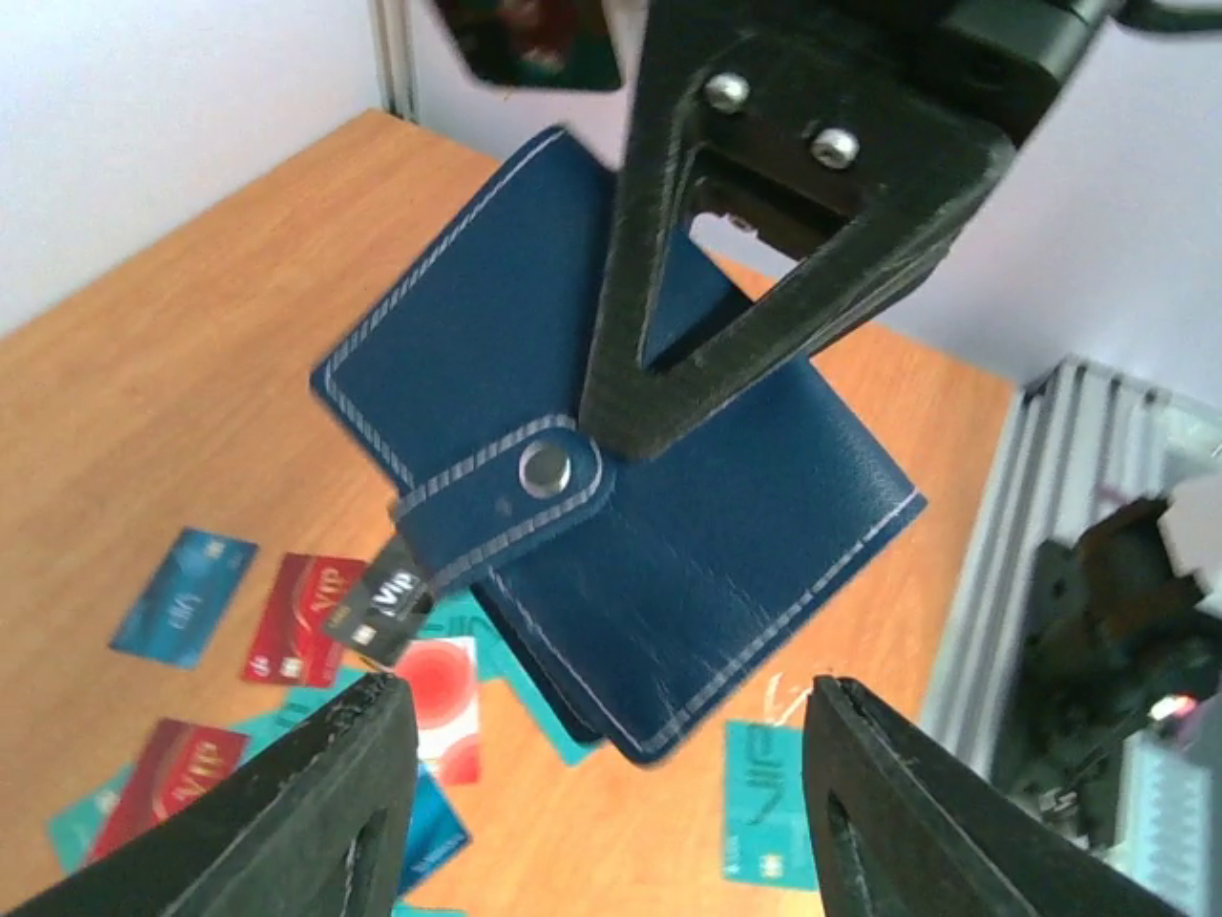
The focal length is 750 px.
how long is the blue VIP card at (172,621) around 3.2in
Work out whether the blue VIP card at (172,621) or the card holder is the more distant one. the blue VIP card
